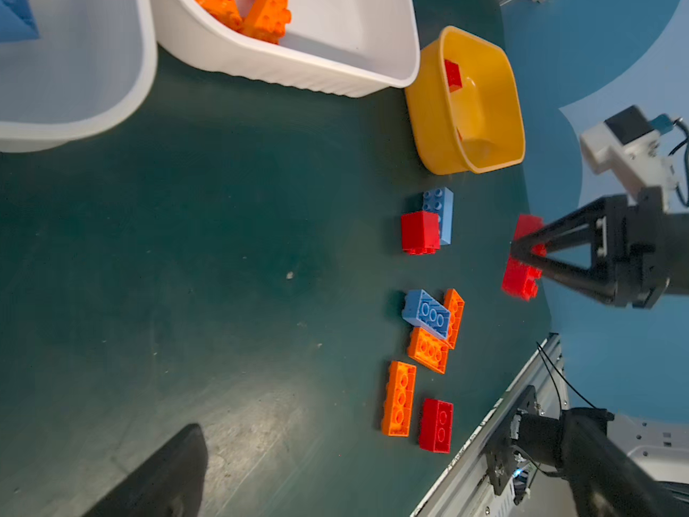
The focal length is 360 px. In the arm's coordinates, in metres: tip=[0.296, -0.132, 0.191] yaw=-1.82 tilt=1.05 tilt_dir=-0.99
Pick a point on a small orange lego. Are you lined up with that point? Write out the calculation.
Small orange lego: at (401, 372)
Going straight down, the gripper lands at: (154, 359)
Offset right in the picture ≈ 0.225 m
Offset up in the picture ≈ -0.034 m
Picture right, in the arm's axes = (cos(yaw), sin(yaw)) = (cos(-1.82), sin(-1.82)) = (-0.247, -0.969)
Picture up, in the arm's axes = (-sin(yaw), cos(yaw)) = (0.969, -0.247)
Move = offset right · picture right + offset up · picture up = 0.225 · (-0.247, -0.969) + (-0.034) · (0.969, -0.247) = (-0.089, -0.210) m
Goal = tip + move = (0.296, -0.132) + (-0.089, -0.210) = (0.207, -0.342) m
Length of the move = √((-0.089)² + (-0.210)²) = 0.228 m
Lined up (within 0.02 m)? 0.228 ≥ 0.02, so no
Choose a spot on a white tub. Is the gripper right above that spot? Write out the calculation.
White tub: at (347, 50)
Going straight down, the gripper lands at: (154, 359)
Offset right in the picture ≈ 0.138 m
Offset up in the picture ≈ 0.264 m
Picture right, in the arm's axes = (cos(yaw), sin(yaw)) = (cos(-1.82), sin(-1.82)) = (-0.247, -0.969)
Picture up, in the arm's axes = (-sin(yaw), cos(yaw)) = (0.969, -0.247)
Move = offset right · picture right + offset up · picture up = 0.138 · (-0.247, -0.969) + 0.264 · (0.969, -0.247) = (0.222, -0.199) m
Goal = tip + move = (0.296, -0.132) + (0.222, -0.199) = (0.518, -0.331) m
Length of the move = √(0.222² + (-0.199)²) = 0.298 m
Lined up (within 0.02 m)? 0.298 ≥ 0.02, so no
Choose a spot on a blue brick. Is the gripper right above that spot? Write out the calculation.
Blue brick: at (426, 314)
Going straight down, the gripper lands at: (154, 359)
Offset right in the picture ≈ 0.254 m
Offset up in the picture ≈ 0.019 m
Picture right, in the arm's axes = (cos(yaw), sin(yaw)) = (cos(-1.82), sin(-1.82)) = (-0.247, -0.969)
Picture up, in the arm's axes = (-sin(yaw), cos(yaw)) = (0.969, -0.247)
Move = offset right · picture right + offset up · picture up = 0.254 · (-0.247, -0.969) + 0.019 · (0.969, -0.247) = (-0.044, -0.251) m
Goal = tip + move = (0.296, -0.132) + (-0.044, -0.251) = (0.252, -0.383) m
Length of the move = √((-0.044)² + (-0.251)²) = 0.255 m
Lined up (within 0.02 m)? 0.255 ≥ 0.02, so no
